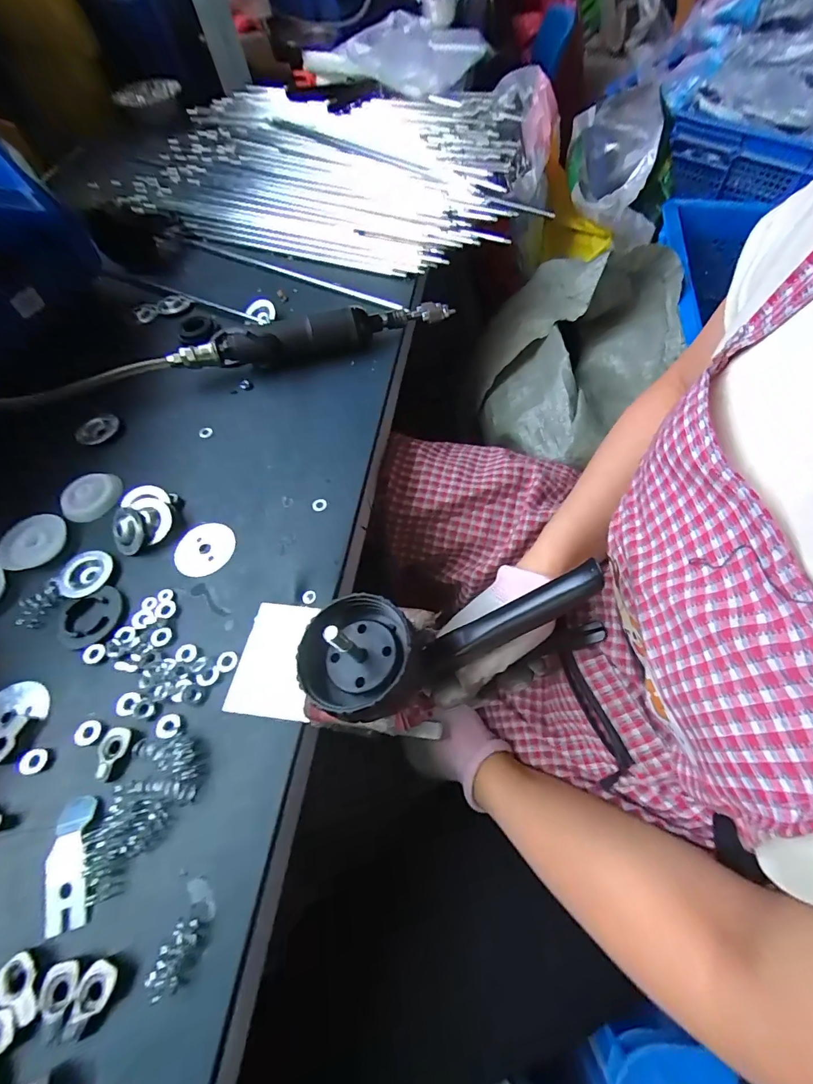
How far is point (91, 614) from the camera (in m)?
0.312
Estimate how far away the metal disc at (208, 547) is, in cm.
33.9
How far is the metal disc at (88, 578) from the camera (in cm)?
33.0
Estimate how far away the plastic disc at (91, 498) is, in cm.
37.1
